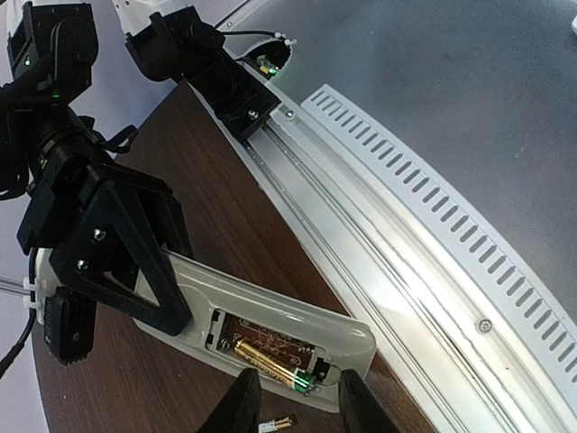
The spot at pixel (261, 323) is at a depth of 13.3 cm.
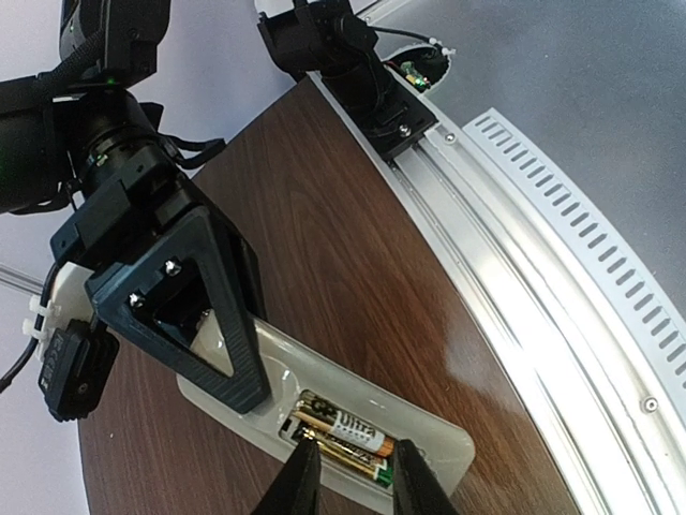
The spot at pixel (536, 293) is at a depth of 23.6 cm.
